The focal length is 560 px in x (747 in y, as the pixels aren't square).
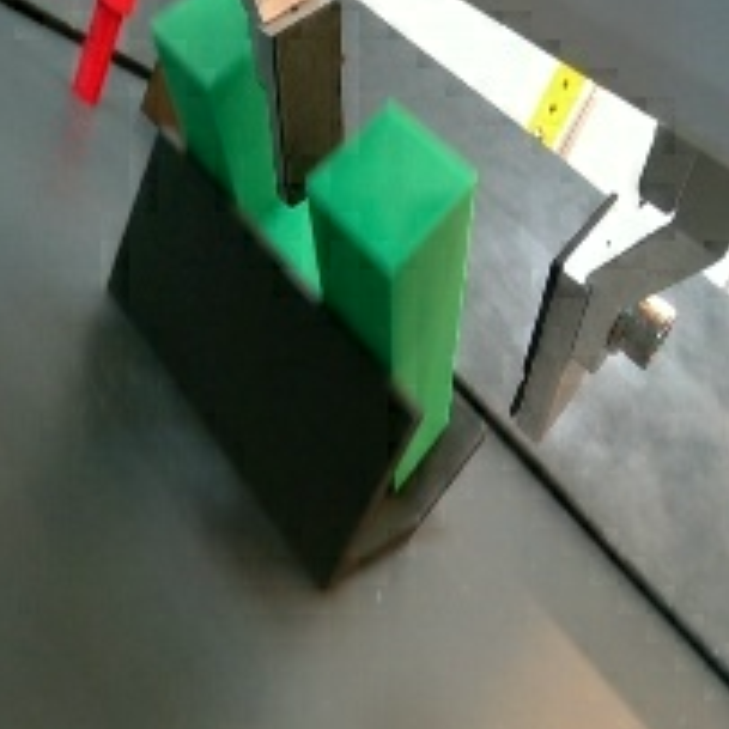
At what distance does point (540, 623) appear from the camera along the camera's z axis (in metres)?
0.223

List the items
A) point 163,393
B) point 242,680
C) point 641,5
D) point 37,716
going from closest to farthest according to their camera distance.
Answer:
point 641,5 → point 37,716 → point 242,680 → point 163,393

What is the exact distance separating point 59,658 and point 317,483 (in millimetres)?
73

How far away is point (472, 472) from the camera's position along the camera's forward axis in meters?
0.297

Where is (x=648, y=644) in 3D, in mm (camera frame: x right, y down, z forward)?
(143, 106, 275)

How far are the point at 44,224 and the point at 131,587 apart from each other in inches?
5.36

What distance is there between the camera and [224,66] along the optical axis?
0.522ft

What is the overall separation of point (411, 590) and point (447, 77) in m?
0.422

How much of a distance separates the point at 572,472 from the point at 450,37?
0.451 meters

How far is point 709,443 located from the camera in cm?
36.0

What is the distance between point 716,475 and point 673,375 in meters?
0.059

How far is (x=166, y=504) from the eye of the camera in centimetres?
14.8

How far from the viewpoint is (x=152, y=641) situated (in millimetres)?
117

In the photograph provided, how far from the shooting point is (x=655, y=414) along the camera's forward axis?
370mm

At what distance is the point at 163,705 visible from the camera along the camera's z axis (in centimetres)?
10.9

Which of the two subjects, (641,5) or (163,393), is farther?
(163,393)

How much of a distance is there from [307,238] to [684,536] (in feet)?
0.916

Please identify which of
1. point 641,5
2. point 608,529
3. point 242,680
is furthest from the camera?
point 608,529

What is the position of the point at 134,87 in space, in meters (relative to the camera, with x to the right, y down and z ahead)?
(-0.178, -0.161, 0.443)

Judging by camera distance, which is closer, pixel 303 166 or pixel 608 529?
pixel 303 166

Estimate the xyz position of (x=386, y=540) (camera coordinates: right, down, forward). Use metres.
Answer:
(0.007, 0.044, 0.186)

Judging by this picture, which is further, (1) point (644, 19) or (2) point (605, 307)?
(2) point (605, 307)

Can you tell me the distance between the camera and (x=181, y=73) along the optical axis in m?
0.163
